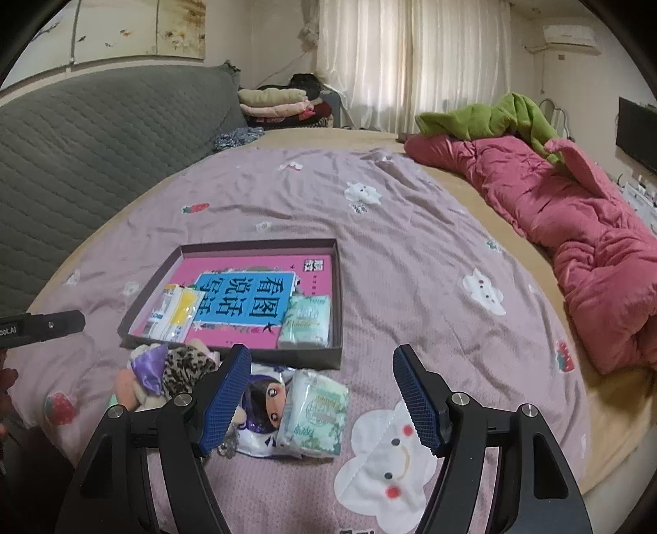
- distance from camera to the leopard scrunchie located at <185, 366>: 19.7 cm
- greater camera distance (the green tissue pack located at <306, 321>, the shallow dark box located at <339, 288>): The shallow dark box
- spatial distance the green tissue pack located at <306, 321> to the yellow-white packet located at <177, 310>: 19.1 cm
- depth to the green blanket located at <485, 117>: 68.9 cm
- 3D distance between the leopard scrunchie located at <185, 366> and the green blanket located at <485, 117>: 115.7 cm
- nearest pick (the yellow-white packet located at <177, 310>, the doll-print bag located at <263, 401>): The doll-print bag
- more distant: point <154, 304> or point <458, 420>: Point <154, 304>
